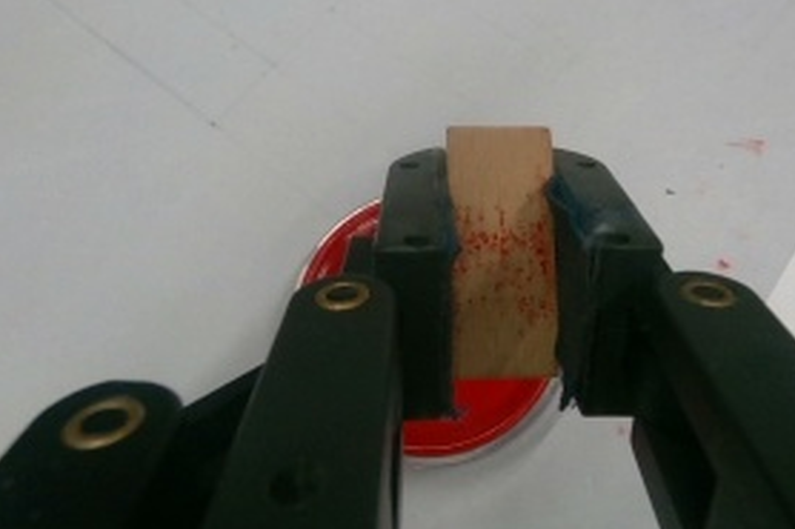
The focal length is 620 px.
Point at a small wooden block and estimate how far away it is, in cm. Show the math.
Position in the image: (499, 158)
Edges: (498, 128), (506, 377)
Apparent span = sqrt((506 - 498)**2 + (377 - 128)**2) = 249 px
True span ~ 4.3 cm
Distance from the camera = focal length * true span / apparent span = 620 * 4.3 / 249 = 10.7 cm
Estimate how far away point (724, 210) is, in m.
0.20
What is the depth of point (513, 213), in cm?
10.3
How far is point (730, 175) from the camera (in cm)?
19.9
